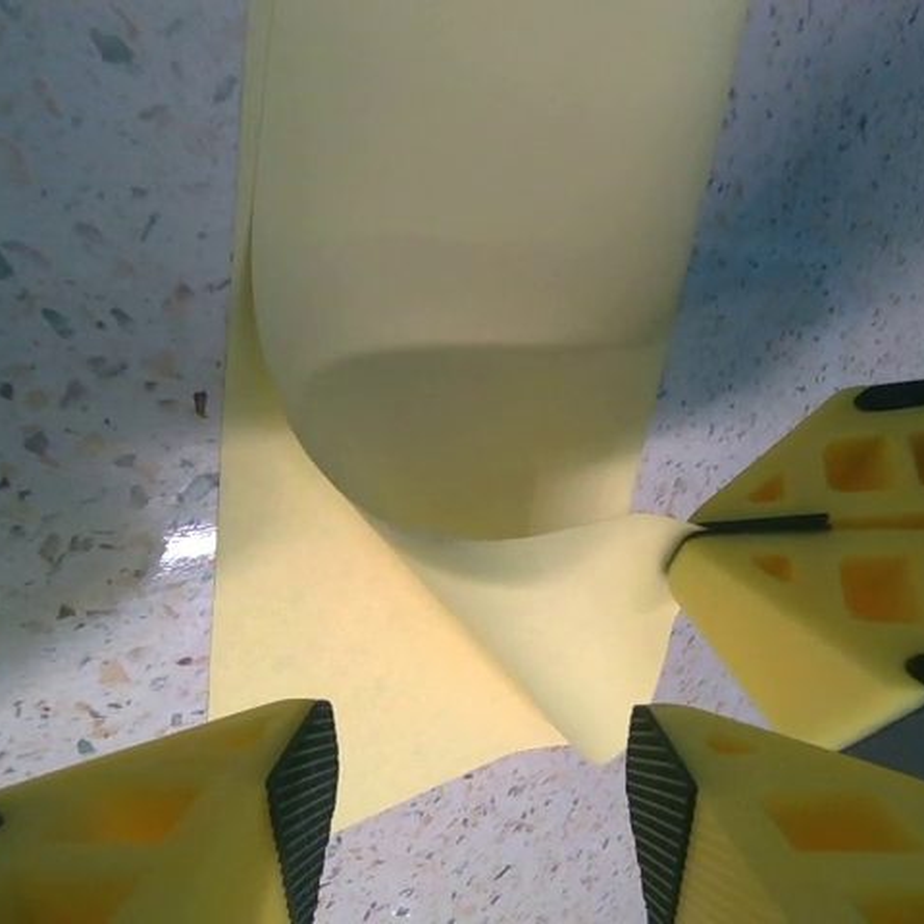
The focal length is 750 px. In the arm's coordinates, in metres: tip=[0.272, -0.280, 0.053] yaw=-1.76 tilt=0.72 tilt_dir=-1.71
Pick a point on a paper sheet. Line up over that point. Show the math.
Paper sheet: at (474, 174)
Where the gripper would land: (309, 585)
Error right in the image ≈ 0.035 m
Error up in the image ≈ 0.062 m
Image right, in the arm's axes = (cos(yaw), sin(yaw)) = (cos(-1.76), sin(-1.76)) = (-0.188, -0.982)
Image up, in the arm's axes = (-sin(yaw), cos(yaw)) = (0.982, -0.188)
Move = error right × image right + error up × image up = 0.035 × (-0.188, -0.982) + 0.062 × (0.982, -0.188) = (0.054, -0.046) m
New position = tip + move = (0.272, -0.280) + (0.054, -0.046) = (0.326, -0.326) m
Length of the move = √(0.054² + (-0.046)²) = 0.071 m
Already lined up (within 0.02 m)? 0.071 ≥ 0.02, so no
